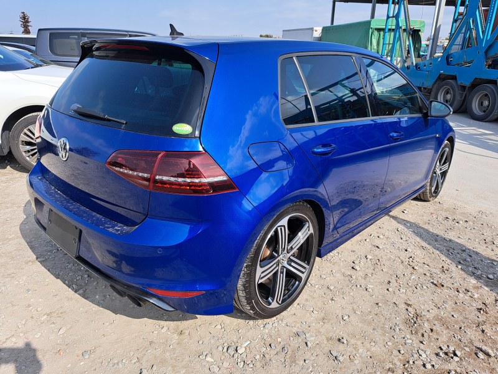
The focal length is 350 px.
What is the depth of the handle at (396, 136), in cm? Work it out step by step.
Edge pixels: (389, 135), (403, 135)
Actual size ≈ 11.1 cm
Size in the image = 403 − 389 = 14 px
Distance = focal length × actual size ÷ size in the image = 350 × 11.1 ÷ 14 = 277.5 cm
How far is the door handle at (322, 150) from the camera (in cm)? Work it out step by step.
Edge pixels: (310, 151), (335, 148)
Actual size ≈ 13.7 cm
Size in the image = √((335 − 310)² + (151 − 148)²) = 25 px
Distance = focal length × actual size ÷ size in the image = 350 × 13.7 ÷ 25 = 191.8 cm
